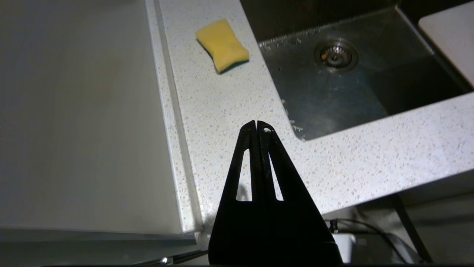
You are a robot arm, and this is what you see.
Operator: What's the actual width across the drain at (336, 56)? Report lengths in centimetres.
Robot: 11.6
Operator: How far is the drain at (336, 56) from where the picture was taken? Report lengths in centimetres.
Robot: 67.3
